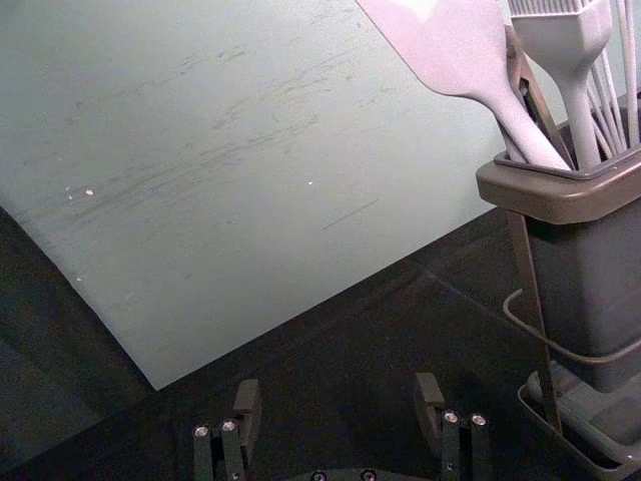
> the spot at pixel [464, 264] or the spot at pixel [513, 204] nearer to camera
The spot at pixel [513, 204].
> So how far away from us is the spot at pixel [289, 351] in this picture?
38.7 cm.
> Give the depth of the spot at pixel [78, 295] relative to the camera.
61.6 cm.
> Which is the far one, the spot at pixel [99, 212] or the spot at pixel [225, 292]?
The spot at pixel [225, 292].
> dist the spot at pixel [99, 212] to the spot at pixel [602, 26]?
64.8 cm.
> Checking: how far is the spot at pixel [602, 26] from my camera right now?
12.1 cm.
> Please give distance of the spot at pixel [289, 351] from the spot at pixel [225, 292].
35.4 cm.
